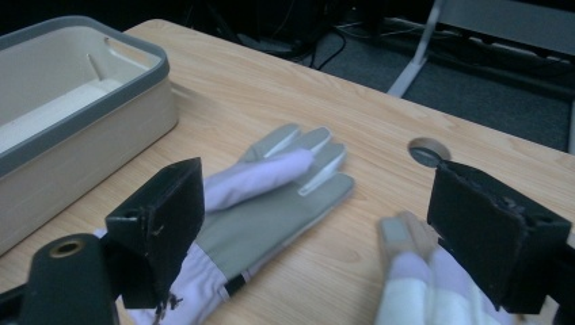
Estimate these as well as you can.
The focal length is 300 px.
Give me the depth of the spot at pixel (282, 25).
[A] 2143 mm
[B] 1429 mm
B
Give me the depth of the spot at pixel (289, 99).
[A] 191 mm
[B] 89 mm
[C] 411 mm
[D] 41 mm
C
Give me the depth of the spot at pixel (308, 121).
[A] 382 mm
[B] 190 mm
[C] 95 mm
A
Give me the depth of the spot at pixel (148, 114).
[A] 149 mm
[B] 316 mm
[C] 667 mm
B
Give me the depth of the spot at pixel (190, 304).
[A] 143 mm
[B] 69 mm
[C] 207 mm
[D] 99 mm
C
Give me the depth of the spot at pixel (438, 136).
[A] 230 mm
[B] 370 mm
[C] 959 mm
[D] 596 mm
B
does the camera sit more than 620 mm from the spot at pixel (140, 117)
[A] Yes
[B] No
B
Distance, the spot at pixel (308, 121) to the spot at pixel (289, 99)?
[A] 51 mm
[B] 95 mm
A
